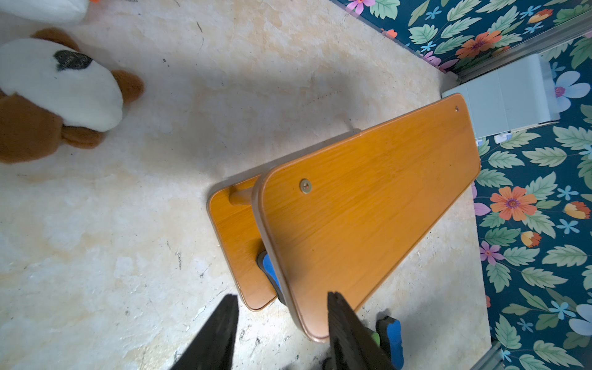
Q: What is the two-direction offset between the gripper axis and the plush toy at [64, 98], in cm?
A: left 16.4 centimetres / up 7.4 centimetres
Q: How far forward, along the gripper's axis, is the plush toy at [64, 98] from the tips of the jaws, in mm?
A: around 102 millimetres
